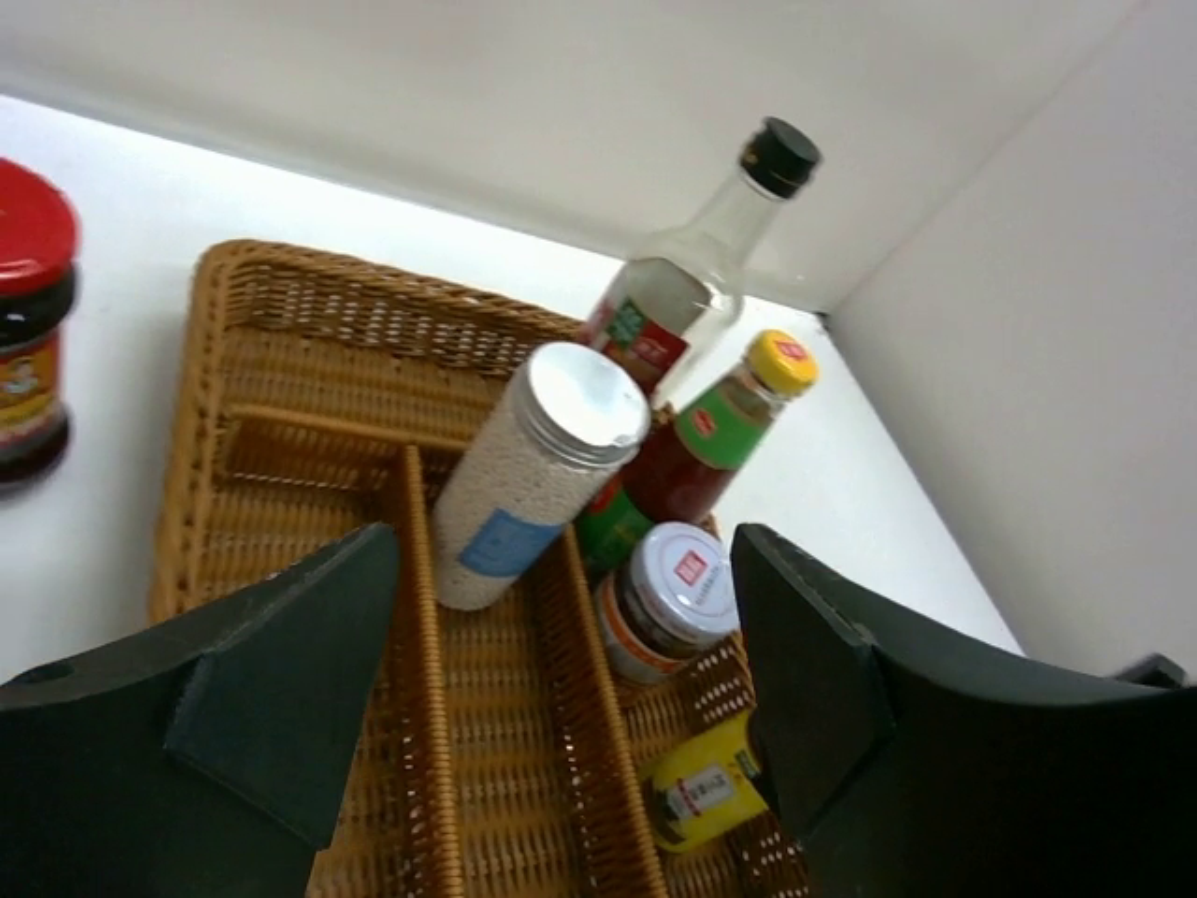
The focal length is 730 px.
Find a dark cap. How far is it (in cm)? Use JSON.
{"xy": [778, 158], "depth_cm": 31.5}
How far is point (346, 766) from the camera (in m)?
0.119
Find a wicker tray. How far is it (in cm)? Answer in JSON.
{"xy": [343, 378], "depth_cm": 44.1}
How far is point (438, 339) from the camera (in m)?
0.474
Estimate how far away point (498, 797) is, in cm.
33.6
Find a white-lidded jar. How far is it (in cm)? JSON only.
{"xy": [567, 425], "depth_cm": 28.7}
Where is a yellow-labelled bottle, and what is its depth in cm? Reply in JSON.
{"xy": [700, 794], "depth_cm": 31.6}
